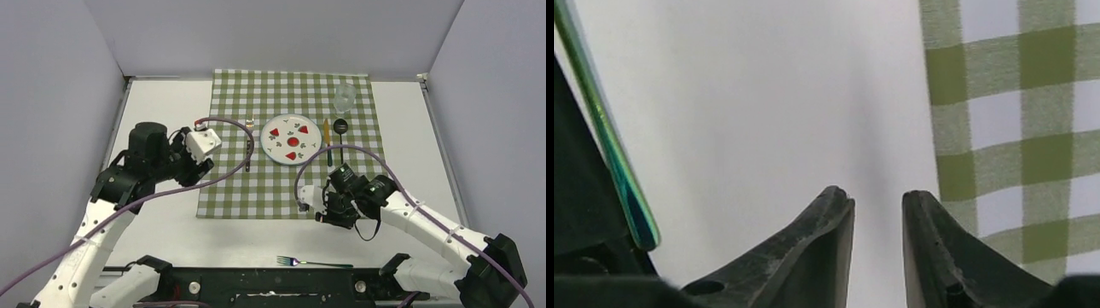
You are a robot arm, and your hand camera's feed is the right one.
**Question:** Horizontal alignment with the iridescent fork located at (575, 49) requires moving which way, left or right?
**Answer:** Left, no doubt.

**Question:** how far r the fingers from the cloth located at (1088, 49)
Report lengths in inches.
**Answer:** The cloth located at (1088, 49) is 4.7 inches away.

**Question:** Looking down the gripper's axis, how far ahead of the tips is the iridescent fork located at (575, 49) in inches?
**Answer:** That'd be 2.4 inches.

